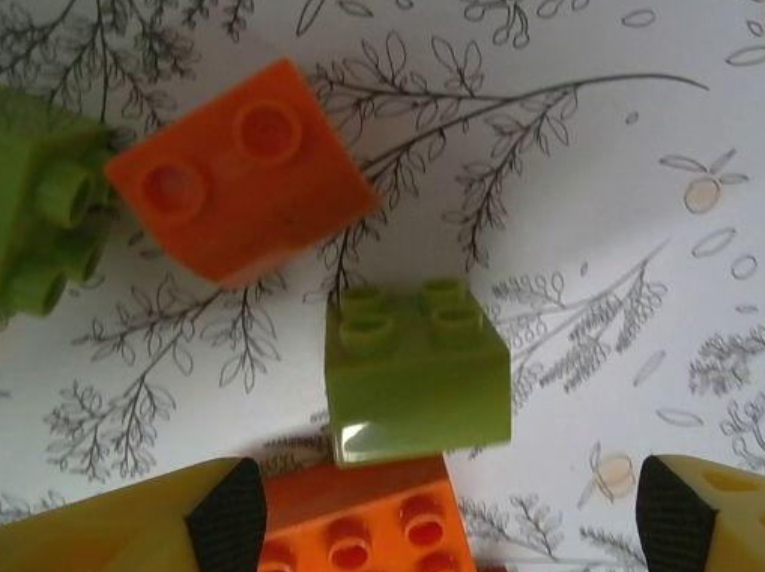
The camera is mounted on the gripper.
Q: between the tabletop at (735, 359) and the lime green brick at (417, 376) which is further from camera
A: the tabletop
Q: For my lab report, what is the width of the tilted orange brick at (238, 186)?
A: 3.1 centimeters
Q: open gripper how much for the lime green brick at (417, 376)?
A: 3.2 centimeters
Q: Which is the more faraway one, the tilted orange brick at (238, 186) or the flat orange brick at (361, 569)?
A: the flat orange brick
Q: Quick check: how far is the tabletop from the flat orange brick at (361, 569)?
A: 10.3 centimeters
